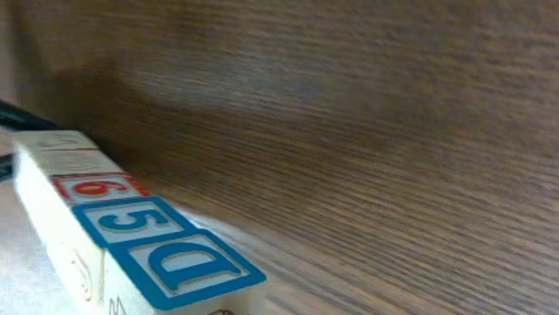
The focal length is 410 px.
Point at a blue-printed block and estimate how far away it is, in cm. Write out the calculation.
Location: (120, 221)
Edges: (84, 228), (180, 214)
Size in pixels = √((180 − 84)² + (228 − 214)²) = 97 px
Real size ≈ 2.9 cm
Depth = focal length × real size / size in pixels = 410 × 2.9 / 97 = 12.3 cm
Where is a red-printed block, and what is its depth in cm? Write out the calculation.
Location: (103, 185)
Edges: (58, 190), (141, 185)
Size in pixels = √((141 − 58)² + (190 − 185)²) = 83 px
Real size ≈ 2.8 cm
Depth = focal length × real size / size in pixels = 410 × 2.8 / 83 = 13.8 cm
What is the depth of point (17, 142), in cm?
18.1
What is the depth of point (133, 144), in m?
0.187
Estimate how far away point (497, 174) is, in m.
0.105
